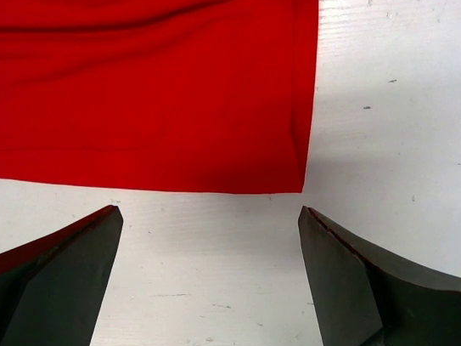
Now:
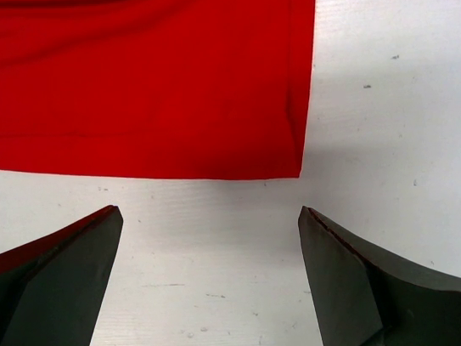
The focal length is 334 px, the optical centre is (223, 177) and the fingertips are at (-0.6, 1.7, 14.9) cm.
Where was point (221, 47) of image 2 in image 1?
[229, 70]
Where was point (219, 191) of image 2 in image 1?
[226, 204]
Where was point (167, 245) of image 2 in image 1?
[175, 255]
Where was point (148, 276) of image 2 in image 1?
[156, 286]
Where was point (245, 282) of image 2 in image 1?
[251, 293]
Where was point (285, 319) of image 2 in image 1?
[289, 329]
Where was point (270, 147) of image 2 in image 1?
[275, 163]
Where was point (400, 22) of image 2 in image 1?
[397, 49]
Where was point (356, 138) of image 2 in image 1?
[357, 156]
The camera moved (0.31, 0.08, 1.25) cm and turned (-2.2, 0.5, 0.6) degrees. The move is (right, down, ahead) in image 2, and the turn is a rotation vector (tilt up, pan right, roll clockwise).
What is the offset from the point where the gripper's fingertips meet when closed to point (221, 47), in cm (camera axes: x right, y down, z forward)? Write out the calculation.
Match in image 1: (229, 70)
Lens distortion: small
Corrected for the turn = (229, 70) rotated by (2.2, -0.5, -0.6) degrees = (225, 56)
Parallax in y = 56 - 47 = 9 px, too small to triangulate
Depth ≈ 20.6 cm
Right of the camera = (x - centre x) * depth / focal length = (221 - 223) * 20.6 / 334 = -0.1 cm
Down from the camera = (y - centre y) * depth / focal length = (47 - 177) * 20.6 / 334 = -8.0 cm
Offset = (right, down, depth) - fingertips = (-0.1, -8.0, 20.6) - (-0.6, 1.7, 14.9) = (0.5, -9.7, 5.7) cm
Between the fingers? no
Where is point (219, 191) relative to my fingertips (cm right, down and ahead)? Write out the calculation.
Match in image 1: (226, 204)
Lens distortion: small
Corrected for the turn = (226, 204) rotated by (2.2, -0.5, -0.6) degrees = (223, 191)
Parallax in x = 223 - 219 = 4 px, too small to triangulate
Depth ≈ 24.3 cm
Right of the camera = (x - centre x) * depth / focal length = (219 - 223) * 24.3 / 334 = -0.3 cm
Down from the camera = (y - centre y) * depth / focal length = (191 - 177) * 24.3 / 334 = 1.0 cm
Offset = (right, down, depth) - fingertips = (-0.3, 1.0, 24.3) - (-0.6, 1.7, 14.9) = (0.3, -0.7, 9.4) cm
Between the fingers? no
